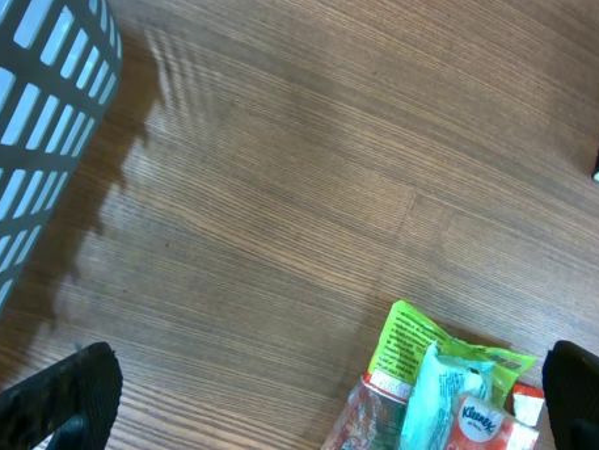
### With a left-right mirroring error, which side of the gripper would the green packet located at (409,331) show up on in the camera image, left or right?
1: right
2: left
2

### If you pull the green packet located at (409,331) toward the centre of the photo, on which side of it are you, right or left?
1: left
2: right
1

